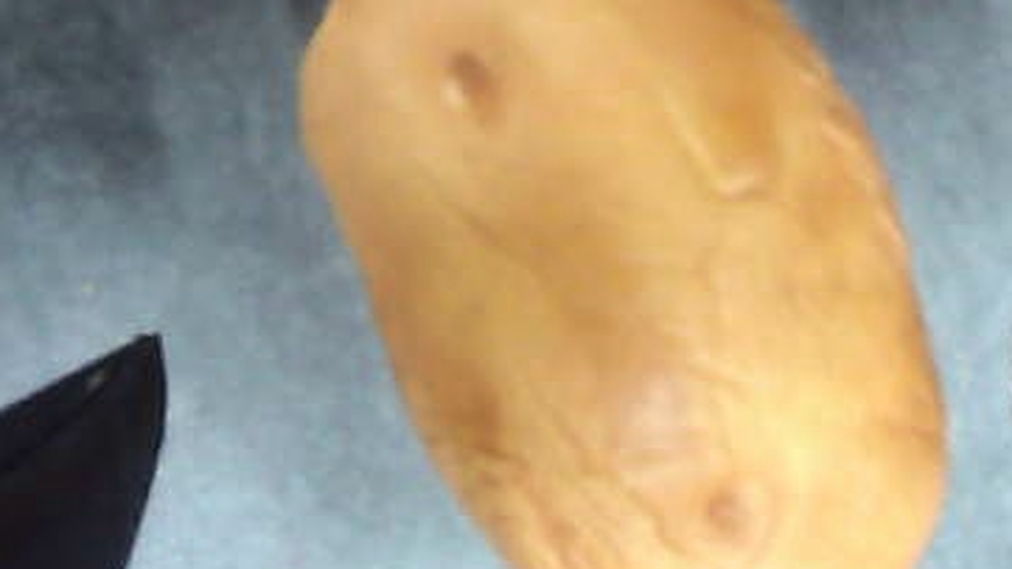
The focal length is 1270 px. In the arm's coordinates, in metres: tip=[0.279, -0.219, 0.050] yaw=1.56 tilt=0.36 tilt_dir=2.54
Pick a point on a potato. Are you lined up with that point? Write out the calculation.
Potato: pixel (632, 284)
Spot straight below the gripper: (595, 371)
Offset right in the picture: about 0.000 m
Offset up in the picture: about 0.012 m
Picture right, in the arm's axes = (cos(yaw), sin(yaw)) = (cos(1.56), sin(1.56)) = (0.011, 1.000)
Picture up, in the arm's axes = (-sin(yaw), cos(yaw)) = (-1.000, 0.011)
Move = offset right * picture right + offset up * picture up = 0.000 * (0.011, 1.000) + 0.012 * (-1.000, 0.011) = (-0.012, 0.000) m
Target = tip + move = (0.279, -0.219) + (-0.012, 0.000) = (0.267, -0.219) m
Distance to move = sqrt((-0.012)^2 + 0.000^2) = 0.012 m
Lined up (within 0.02 m)? 0.012 < 0.02, so yes
